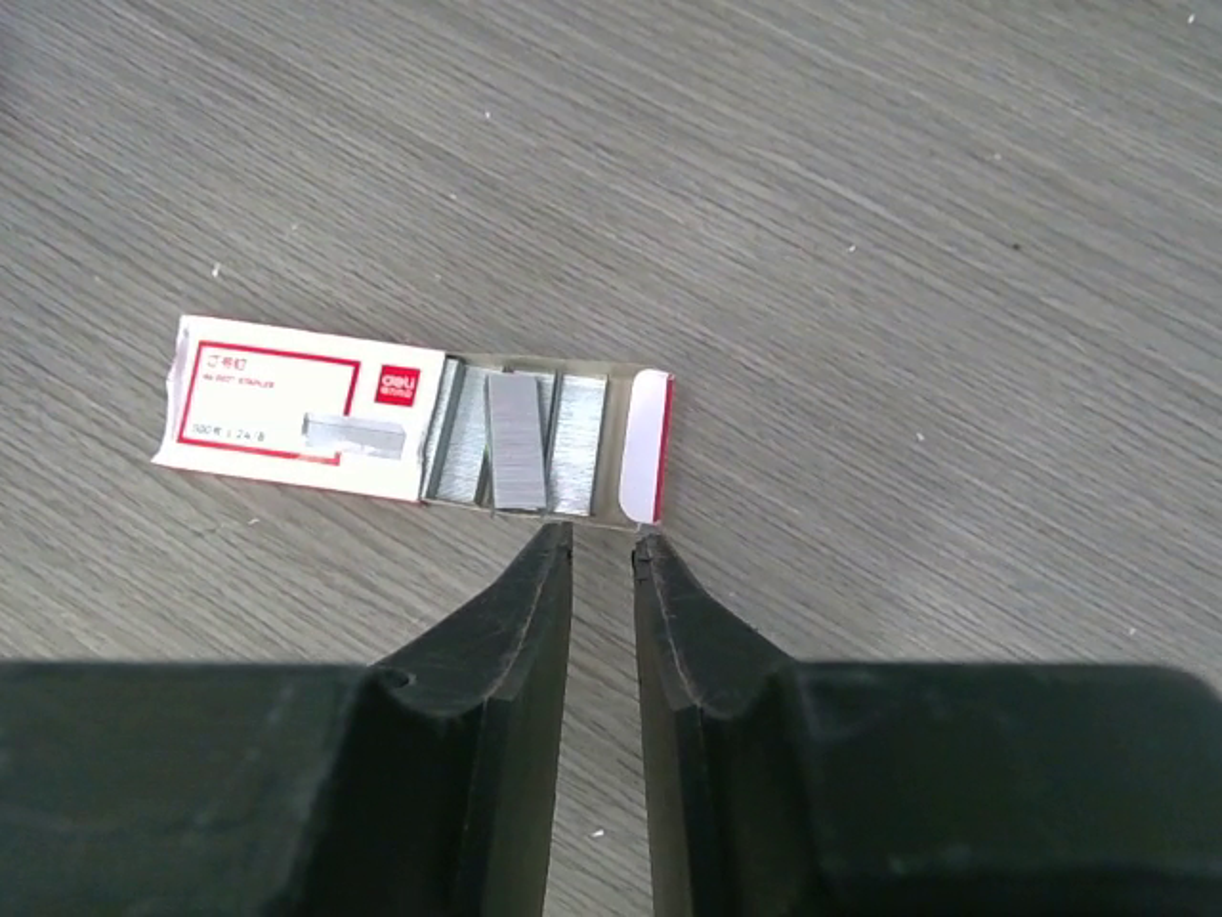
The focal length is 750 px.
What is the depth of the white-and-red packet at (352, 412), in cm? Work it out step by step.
Physical span ≈ 12.3 cm
Endpoints: (169, 390), (664, 450)
Span in the image = √((664 - 169)² + (450 - 390)²) = 499 px
Depth = focal length · physical span / span in the image = 750 · 12.3 / 499 = 18.5 cm
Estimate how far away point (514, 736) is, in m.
0.073
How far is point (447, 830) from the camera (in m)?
0.057
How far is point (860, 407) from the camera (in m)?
0.193
